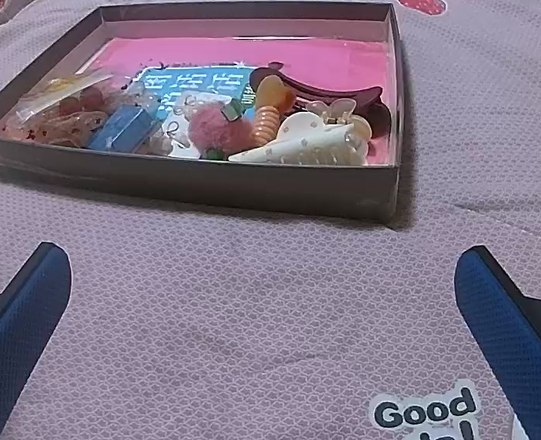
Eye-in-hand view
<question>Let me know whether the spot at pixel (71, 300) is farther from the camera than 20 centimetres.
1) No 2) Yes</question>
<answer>2</answer>
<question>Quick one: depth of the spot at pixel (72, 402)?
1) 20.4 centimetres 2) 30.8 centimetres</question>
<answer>1</answer>
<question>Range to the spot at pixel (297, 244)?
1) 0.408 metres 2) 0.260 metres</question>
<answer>2</answer>
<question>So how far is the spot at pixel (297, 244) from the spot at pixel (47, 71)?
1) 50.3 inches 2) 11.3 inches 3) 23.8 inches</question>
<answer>2</answer>
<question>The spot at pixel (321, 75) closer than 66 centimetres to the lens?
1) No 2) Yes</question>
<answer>2</answer>
